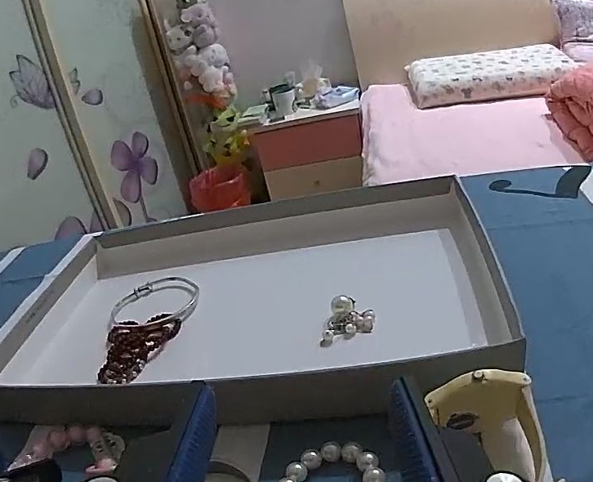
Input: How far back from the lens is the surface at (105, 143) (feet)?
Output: 5.7
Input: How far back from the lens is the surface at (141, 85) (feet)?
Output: 6.7
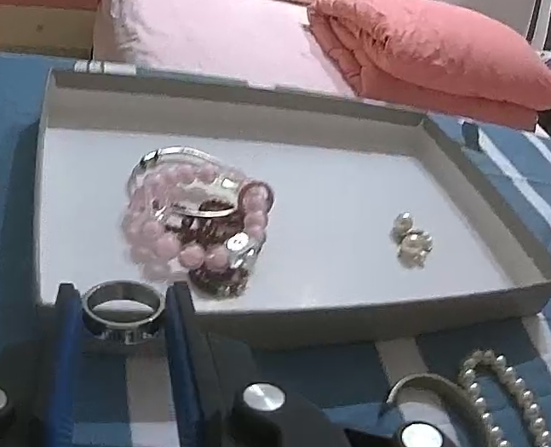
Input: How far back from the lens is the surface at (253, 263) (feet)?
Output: 0.9
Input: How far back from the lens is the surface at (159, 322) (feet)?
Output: 0.4
